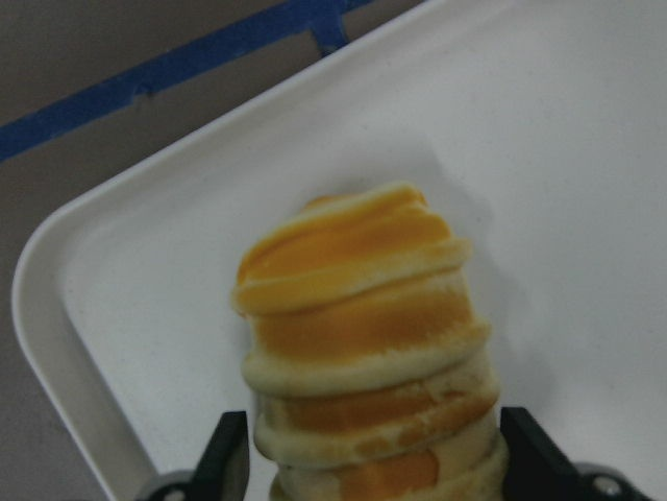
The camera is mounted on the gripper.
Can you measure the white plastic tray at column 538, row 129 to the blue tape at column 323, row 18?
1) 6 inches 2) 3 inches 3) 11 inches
2)

